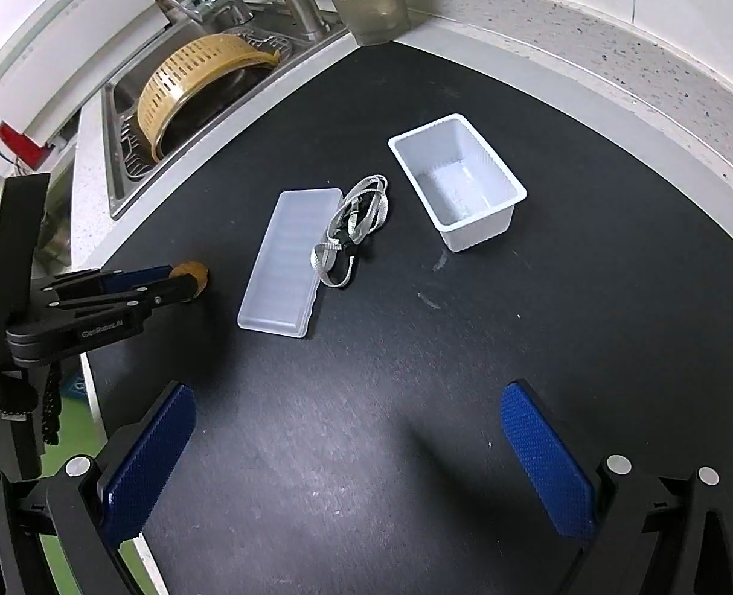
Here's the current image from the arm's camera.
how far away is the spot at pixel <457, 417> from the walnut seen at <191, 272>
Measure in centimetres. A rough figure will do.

21 cm

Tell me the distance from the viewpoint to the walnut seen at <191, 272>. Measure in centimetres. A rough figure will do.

26 cm

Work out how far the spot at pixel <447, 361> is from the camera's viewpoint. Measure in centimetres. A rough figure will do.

19 cm

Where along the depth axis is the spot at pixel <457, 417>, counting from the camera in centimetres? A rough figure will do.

18 cm

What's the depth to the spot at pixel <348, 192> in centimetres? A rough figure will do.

26 cm

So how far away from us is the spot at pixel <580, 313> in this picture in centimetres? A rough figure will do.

18 cm

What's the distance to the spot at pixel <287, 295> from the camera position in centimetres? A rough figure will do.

23 cm

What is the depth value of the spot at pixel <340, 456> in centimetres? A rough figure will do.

19 cm

